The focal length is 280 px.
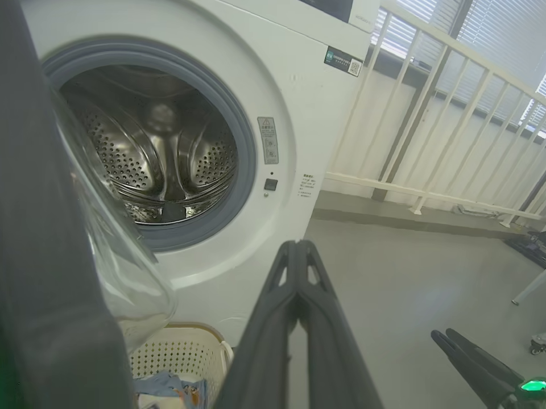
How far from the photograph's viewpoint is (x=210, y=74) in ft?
1.275

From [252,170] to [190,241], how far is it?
168mm

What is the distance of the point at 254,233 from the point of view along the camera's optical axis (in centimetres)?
53.7

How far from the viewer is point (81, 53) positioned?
338mm

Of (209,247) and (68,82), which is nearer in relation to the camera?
(68,82)

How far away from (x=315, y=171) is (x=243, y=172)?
0.416 ft

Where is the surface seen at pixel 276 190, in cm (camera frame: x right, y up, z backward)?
(0.6, 2.4, -50.0)

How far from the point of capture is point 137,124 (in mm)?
422

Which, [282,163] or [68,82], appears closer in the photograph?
[68,82]

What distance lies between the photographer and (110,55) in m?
0.349

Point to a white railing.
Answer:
(453, 113)

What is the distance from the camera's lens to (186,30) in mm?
352

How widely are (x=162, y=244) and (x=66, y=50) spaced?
1.000ft

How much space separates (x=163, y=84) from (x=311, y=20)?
0.726ft

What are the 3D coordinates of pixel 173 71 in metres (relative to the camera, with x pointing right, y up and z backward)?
(-0.128, 0.172, -0.375)

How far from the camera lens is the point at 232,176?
1.566 ft

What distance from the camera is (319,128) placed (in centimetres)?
46.0

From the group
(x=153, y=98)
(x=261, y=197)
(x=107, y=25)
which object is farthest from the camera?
(x=261, y=197)
